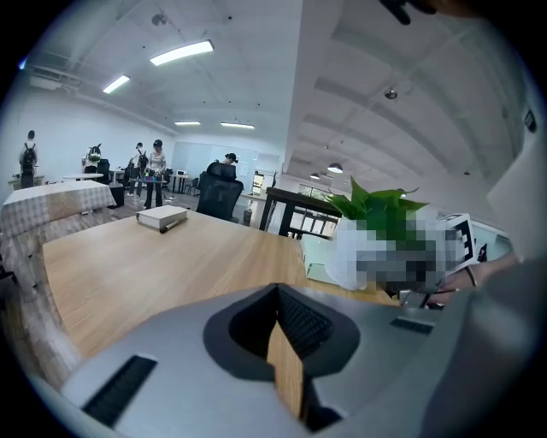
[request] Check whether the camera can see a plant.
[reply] yes
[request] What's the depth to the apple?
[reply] not found
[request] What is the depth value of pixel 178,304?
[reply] 200mm
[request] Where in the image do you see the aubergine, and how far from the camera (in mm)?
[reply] aubergine not found
